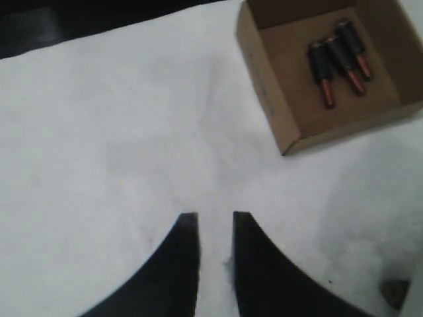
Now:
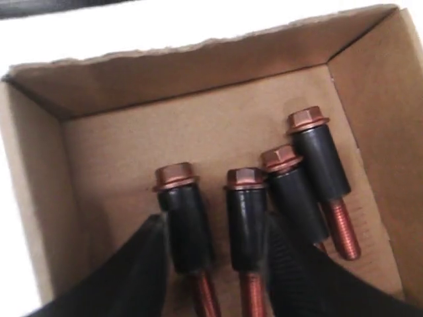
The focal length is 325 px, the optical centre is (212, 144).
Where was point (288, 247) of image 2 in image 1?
on the gripper
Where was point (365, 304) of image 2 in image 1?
on the gripper
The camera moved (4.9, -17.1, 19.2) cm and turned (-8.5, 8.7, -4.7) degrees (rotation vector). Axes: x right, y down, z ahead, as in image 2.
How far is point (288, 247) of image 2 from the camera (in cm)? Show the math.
Match in image 1: it moves with the camera, so can't triangulate
Depth ≈ 8.8 cm
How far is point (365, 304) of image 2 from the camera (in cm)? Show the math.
Match in image 1: it moves with the camera, so can't triangulate
Depth ≈ 6.3 cm
